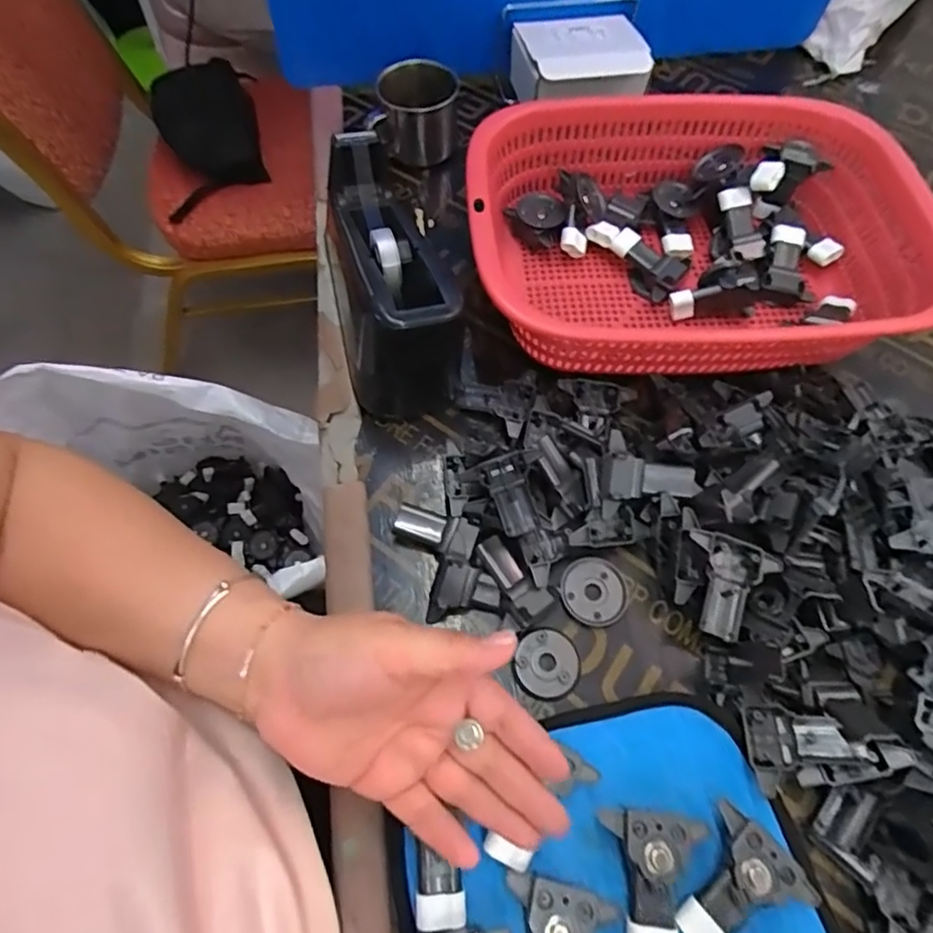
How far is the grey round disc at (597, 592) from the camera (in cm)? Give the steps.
Edges: (593, 556), (593, 628)
True size ≈ 4.7 cm
Size in pixels = 628 − 556 = 72 px
Focal length ≈ 610 px
Distance from the camera = focal length × true size / size in pixels = 610 × 4.7 / 72 = 39.8 cm
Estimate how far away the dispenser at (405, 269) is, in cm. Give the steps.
Edges: (367, 131), (403, 419)
True size ≈ 22.0 cm
Size in pixels = √((403 − 367)² + (419 − 131)²) = 290 px
Distance from the camera = focal length × true size / size in pixels = 610 × 22.0 / 290 = 46.3 cm
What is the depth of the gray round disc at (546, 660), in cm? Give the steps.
Edges: (545, 627), (545, 701)
True size ≈ 4.6 cm
Size in pixels = 701 − 627 = 74 px
Distance from the camera = focal length × true size / size in pixels = 610 × 4.6 / 74 = 37.9 cm
